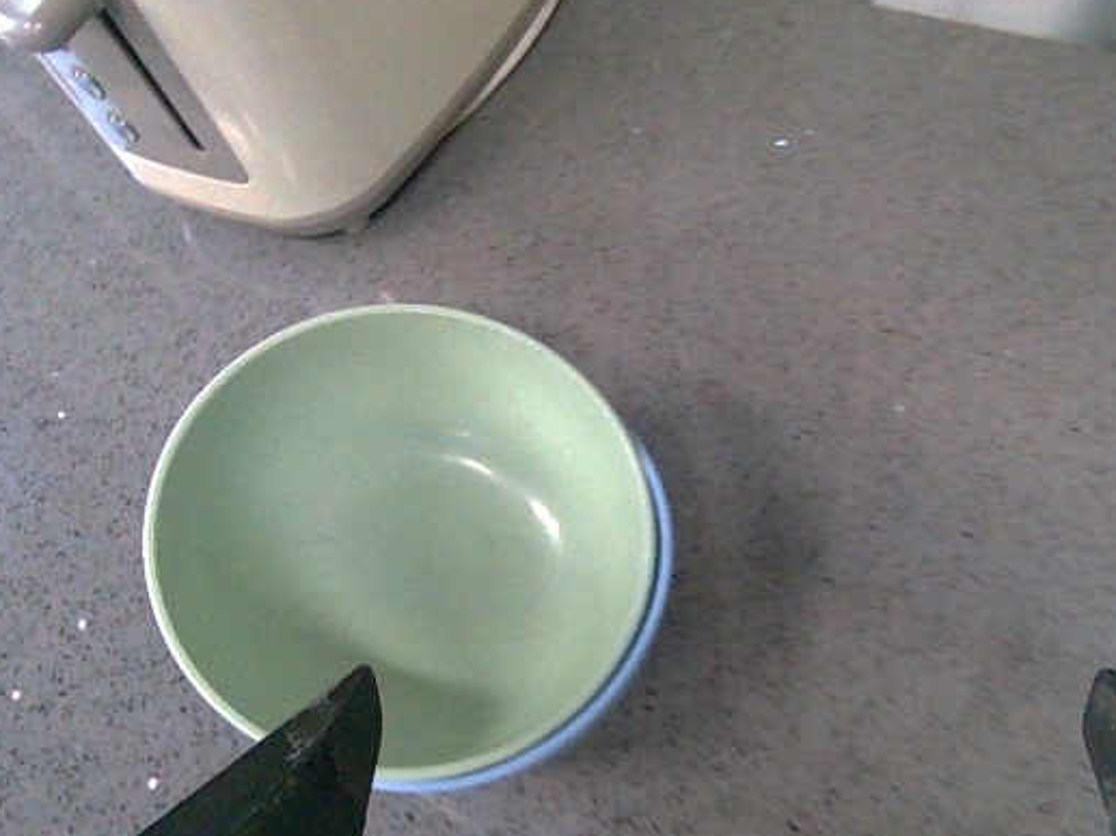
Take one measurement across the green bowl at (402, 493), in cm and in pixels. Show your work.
Actual size ≈ 14.1 cm
Edges: (163, 454), (639, 623)
Apparent size = √((639 − 163)² + (623 − 454)²) = 505 px
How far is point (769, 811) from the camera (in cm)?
26.2
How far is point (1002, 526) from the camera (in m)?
0.296
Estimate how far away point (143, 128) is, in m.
0.352
